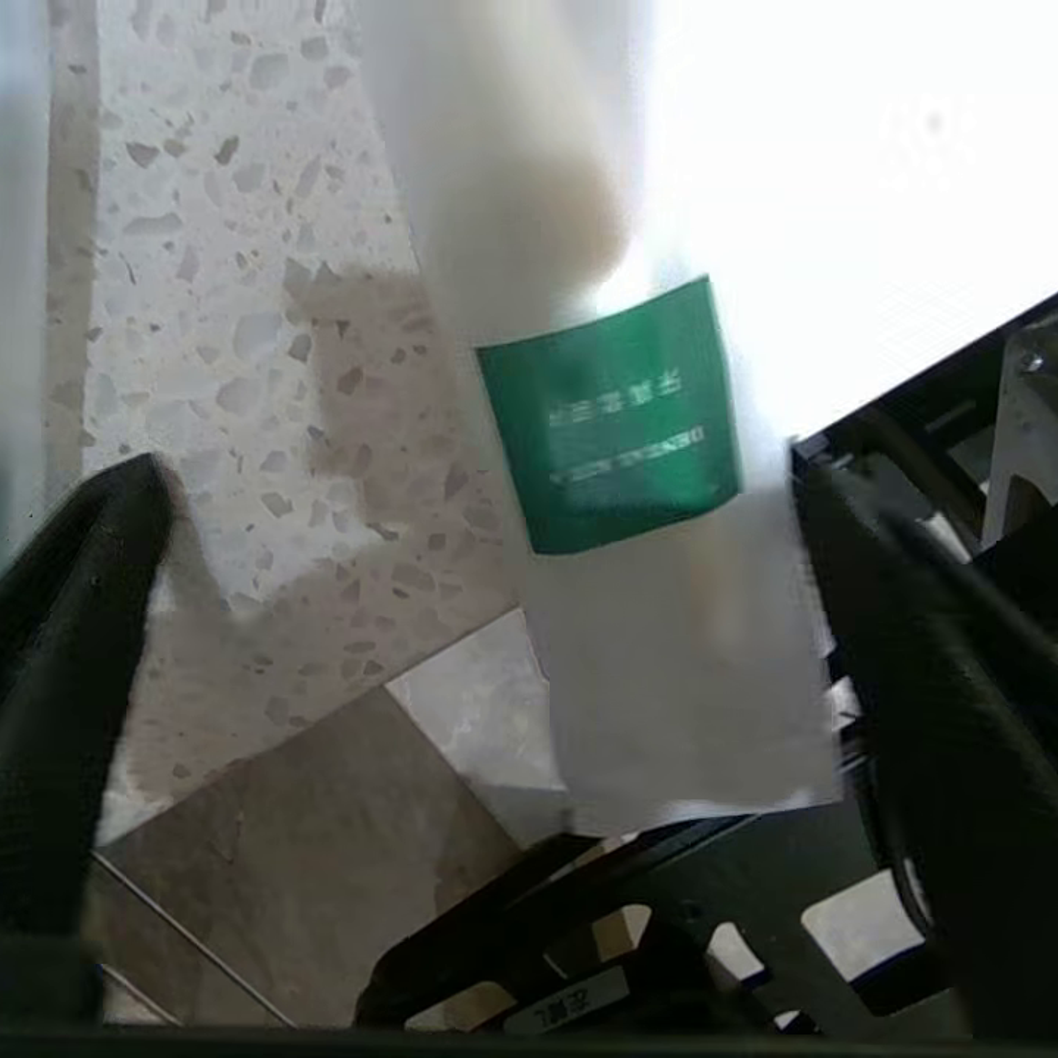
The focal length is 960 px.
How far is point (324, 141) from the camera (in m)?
0.109
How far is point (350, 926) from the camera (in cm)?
82.8
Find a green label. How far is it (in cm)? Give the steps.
Location: (614, 428)
Edges: (504, 455), (731, 388)
Span in pixels = sqrt((731 - 504)**2 + (455 - 388)**2) = 237 px
Real span ~ 2.8 cm
Depth = focal length * real span / span in pixels = 960 * 2.8 / 237 = 11.3 cm
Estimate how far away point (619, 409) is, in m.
0.110
